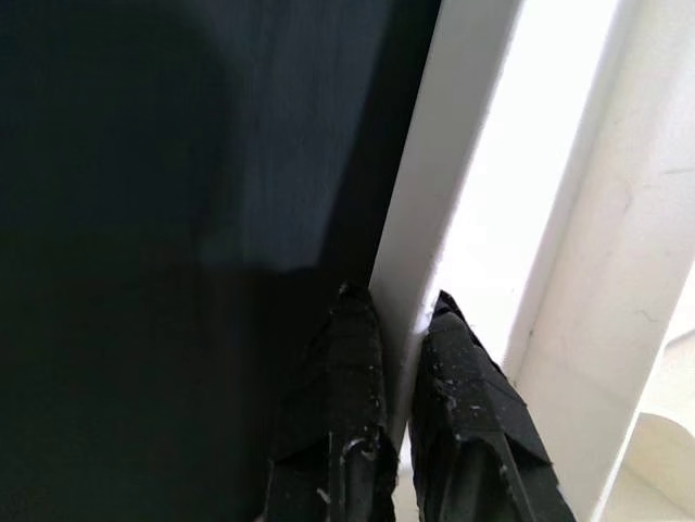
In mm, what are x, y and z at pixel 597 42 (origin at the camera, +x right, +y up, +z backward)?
(76, 65, -136)

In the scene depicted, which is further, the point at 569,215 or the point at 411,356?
the point at 569,215

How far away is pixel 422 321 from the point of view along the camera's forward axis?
76 mm

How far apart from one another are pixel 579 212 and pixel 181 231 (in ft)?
0.443

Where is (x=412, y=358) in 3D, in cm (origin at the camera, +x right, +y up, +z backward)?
(1.1, -1.8, -7.7)

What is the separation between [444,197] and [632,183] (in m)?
0.100

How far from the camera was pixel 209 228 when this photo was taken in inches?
3.59

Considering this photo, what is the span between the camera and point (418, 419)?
0.068 meters

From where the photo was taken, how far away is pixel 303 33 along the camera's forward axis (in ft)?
0.282

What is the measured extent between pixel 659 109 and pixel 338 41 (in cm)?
11.4

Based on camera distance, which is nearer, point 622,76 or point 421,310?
point 421,310

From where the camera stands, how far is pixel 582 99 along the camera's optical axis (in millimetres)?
143

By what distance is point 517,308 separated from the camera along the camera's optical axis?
163 millimetres

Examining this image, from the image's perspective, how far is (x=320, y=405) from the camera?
6.1 centimetres

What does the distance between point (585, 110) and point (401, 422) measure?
0.397 feet

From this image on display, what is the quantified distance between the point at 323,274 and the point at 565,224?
0.343 feet

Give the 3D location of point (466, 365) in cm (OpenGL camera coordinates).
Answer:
(1.8, -1.8, -7.0)

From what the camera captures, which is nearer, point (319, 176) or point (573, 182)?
point (319, 176)

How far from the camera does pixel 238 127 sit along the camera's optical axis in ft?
0.286

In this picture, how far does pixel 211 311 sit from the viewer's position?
0.097 meters

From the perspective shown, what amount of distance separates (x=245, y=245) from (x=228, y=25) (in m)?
0.043
